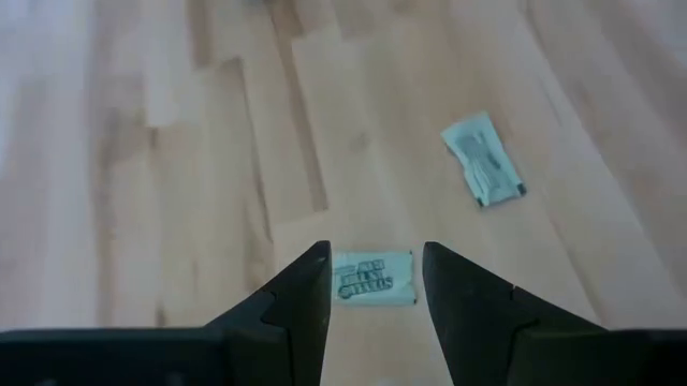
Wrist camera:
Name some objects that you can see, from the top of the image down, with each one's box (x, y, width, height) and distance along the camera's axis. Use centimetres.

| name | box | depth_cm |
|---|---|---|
| light green packet | [441, 113, 85, 94] | 22.1 |
| light green packet | [332, 252, 83, 54] | 21.2 |

